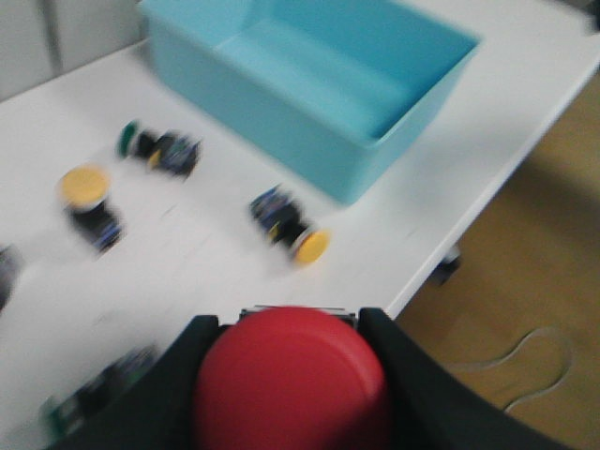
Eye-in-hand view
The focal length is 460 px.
> How far from the camera would you say the spot at (397, 247) is? Measure in millimetres. No need to be exact. Say it as you would aloud.
Four hundred fifty-nine millimetres.
> How far from the camera would you say the spot at (561, 37) is? Measure in millimetres. No need to be exact. Say it as you would aloud.
Seven hundred sixty-six millimetres.
> How far from the camera would you say the spot at (22, 270) is? Measure in millimetres. No need to be exact. Say it as you would aloud.
Four hundred millimetres.
> How far from the camera would you say the spot at (442, 94) is? Measure in millimetres. No need to be exact. Say it as you would aloud.
Five hundred nineteen millimetres.
> How far from the camera would you say the spot at (369, 180) is? Measure in millimetres. No need to be exact. Say it as you would aloud.
Four hundred seventy-six millimetres.
> How far from the camera would you say the spot at (217, 254) is? Measure in millimetres. No need to be exact. Say it as you would aloud.
Four hundred thirty-one millimetres.
